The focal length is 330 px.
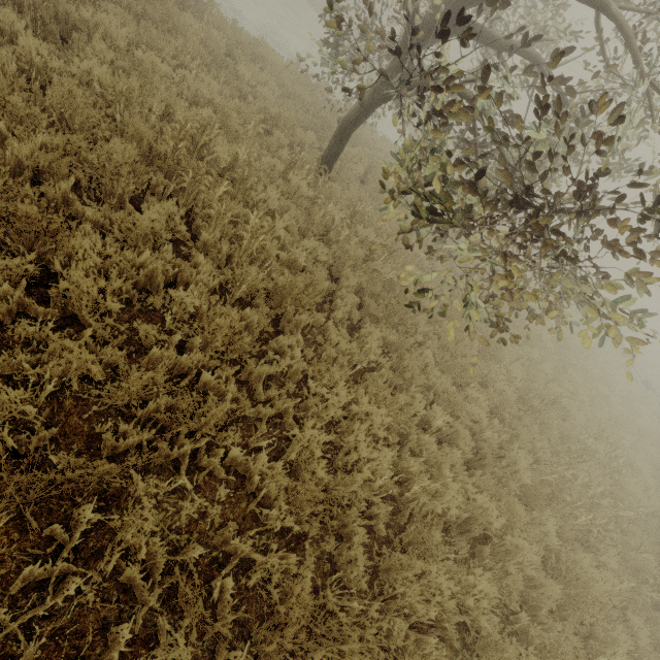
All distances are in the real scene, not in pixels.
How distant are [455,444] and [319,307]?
318cm

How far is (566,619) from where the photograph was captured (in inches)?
183

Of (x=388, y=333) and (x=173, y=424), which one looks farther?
(x=388, y=333)

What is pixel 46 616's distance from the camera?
2109mm

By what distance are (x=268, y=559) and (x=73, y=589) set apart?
1268 millimetres

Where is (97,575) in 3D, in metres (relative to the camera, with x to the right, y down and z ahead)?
(-1.50, 1.59, 2.13)

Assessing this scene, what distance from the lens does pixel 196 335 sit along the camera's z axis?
3.59 meters

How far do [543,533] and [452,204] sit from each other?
5.44 m

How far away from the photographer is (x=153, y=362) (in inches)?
129

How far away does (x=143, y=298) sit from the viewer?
3.77 metres

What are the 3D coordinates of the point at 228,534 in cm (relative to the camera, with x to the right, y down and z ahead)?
(-83, 168, 270)

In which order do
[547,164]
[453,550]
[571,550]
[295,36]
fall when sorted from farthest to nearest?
1. [295,36]
2. [571,550]
3. [547,164]
4. [453,550]

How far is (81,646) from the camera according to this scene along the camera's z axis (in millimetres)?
2125

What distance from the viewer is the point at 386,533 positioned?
3676 mm

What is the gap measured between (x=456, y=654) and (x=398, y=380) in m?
3.20

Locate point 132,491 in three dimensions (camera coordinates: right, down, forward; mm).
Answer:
(-1518, 1241, 2537)

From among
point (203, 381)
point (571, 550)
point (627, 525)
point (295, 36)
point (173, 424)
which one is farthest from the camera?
point (295, 36)

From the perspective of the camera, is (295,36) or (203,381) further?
(295,36)

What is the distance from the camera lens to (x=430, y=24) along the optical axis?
5926mm

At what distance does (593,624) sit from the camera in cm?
495

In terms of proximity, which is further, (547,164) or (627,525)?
(627,525)

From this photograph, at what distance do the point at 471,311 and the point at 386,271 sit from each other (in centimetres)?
295

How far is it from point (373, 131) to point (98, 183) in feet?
41.1
